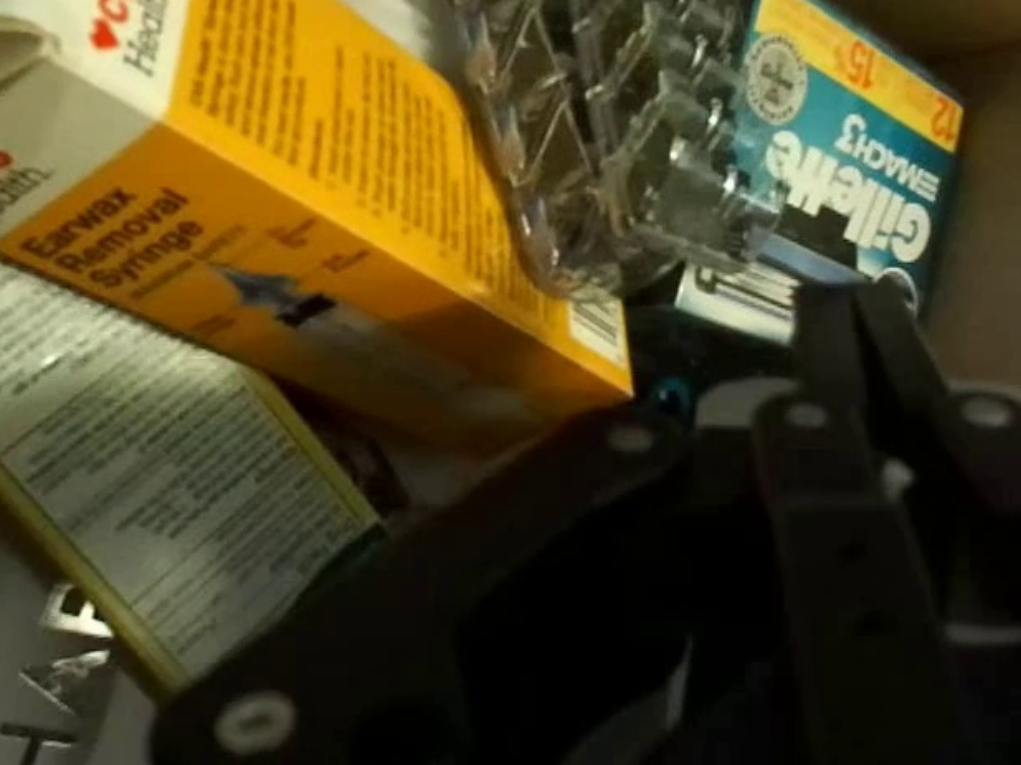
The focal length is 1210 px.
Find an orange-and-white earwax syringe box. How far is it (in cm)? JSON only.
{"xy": [175, 131], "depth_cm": 15.9}
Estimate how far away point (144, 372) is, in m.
0.197
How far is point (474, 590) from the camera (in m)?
0.098
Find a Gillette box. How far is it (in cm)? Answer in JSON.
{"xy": [858, 114], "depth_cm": 29.3}
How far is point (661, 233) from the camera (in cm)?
21.7
